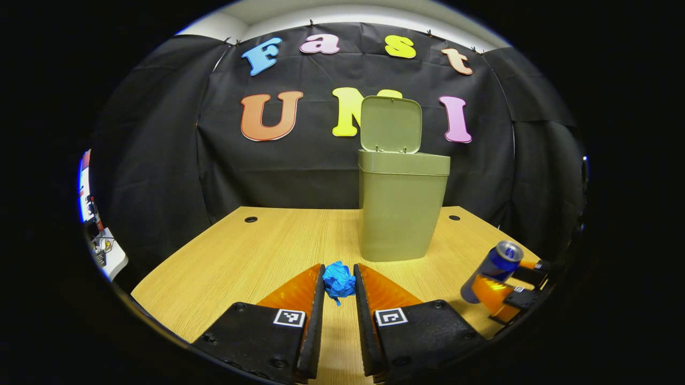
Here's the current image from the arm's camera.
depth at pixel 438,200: 30.9 centimeters
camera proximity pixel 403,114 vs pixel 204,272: pixel 204,272
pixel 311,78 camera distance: 60.3 centimeters
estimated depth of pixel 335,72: 60.1 centimeters
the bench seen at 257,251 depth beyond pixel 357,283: 28.3 centimeters
